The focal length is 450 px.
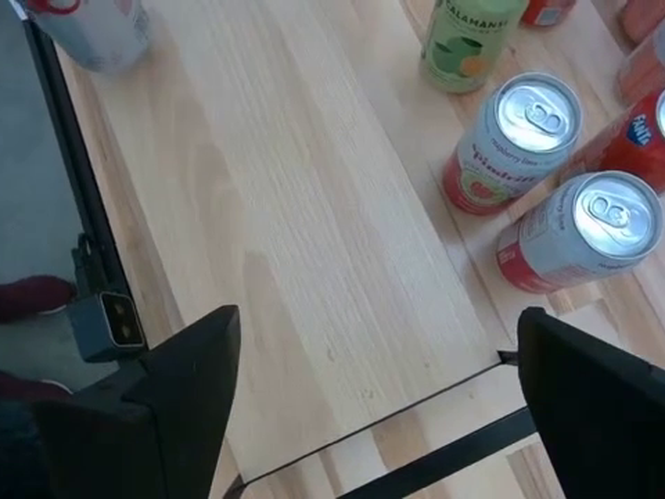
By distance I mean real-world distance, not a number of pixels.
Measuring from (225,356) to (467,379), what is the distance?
26.7 centimetres

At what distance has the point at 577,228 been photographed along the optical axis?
0.259m

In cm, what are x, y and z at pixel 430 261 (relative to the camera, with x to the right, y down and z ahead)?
(7.3, 0.9, 33.1)

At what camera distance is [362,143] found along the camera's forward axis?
352mm

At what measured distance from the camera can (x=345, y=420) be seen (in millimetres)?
304

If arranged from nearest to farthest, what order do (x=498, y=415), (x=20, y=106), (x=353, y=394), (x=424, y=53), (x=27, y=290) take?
(x=353, y=394)
(x=498, y=415)
(x=424, y=53)
(x=27, y=290)
(x=20, y=106)

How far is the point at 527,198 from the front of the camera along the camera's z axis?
388 mm

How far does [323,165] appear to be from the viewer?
1.141ft

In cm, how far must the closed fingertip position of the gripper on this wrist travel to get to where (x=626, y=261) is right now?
21.8

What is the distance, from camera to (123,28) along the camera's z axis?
30.9 centimetres

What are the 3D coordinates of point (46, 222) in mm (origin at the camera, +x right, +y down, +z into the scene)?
(-810, -77, 1272)

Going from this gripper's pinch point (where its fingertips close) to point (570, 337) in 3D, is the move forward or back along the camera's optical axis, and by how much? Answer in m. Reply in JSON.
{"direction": "back", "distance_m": 0.020}

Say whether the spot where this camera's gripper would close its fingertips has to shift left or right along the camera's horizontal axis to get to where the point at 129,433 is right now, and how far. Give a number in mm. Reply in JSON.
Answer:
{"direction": "left", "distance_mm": 36}

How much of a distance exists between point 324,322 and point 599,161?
0.232m

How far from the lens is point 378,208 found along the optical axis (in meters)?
0.340

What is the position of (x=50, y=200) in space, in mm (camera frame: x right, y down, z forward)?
(-807, -141, 1287)

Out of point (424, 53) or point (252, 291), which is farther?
point (424, 53)

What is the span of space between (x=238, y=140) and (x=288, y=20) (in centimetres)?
11.6

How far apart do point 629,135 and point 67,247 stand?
134.6 cm

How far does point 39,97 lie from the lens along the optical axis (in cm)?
136.1

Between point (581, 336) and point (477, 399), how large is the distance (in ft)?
0.927

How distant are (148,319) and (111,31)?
212 mm

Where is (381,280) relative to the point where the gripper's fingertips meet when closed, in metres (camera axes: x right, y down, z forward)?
(0.023, 0.004, 0.218)

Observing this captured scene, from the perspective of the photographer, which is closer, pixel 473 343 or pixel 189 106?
pixel 473 343

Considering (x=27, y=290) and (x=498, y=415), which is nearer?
(x=498, y=415)

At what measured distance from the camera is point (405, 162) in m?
0.396

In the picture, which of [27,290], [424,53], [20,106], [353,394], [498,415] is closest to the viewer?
[353,394]
